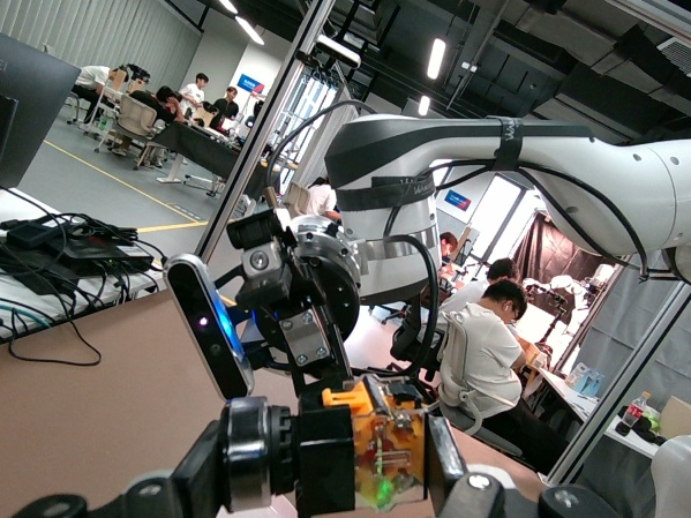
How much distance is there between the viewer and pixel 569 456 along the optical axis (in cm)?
124.0

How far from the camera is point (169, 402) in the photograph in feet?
2.522

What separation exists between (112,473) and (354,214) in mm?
483

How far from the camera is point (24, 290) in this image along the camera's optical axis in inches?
33.63

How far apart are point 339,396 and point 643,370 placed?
53.98 inches

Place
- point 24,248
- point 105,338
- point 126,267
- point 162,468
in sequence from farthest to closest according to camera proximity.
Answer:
point 126,267 → point 24,248 → point 105,338 → point 162,468

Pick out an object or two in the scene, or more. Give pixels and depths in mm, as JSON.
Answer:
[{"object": "switch", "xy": [357, 451], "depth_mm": 136}]

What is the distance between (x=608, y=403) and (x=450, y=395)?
1.154m

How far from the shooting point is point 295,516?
64.0cm

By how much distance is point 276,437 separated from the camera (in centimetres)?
13.7

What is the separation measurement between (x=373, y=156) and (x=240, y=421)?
279 millimetres

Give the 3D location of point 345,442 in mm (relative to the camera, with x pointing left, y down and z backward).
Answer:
(0, 55, -132)

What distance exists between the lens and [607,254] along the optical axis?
0.434m

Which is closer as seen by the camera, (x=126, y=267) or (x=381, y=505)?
(x=381, y=505)

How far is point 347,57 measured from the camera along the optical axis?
1.110 meters

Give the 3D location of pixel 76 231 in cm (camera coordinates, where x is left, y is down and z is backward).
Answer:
(64.2, -6.6, -108.1)

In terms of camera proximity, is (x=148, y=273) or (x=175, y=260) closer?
(x=175, y=260)

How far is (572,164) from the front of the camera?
404 millimetres
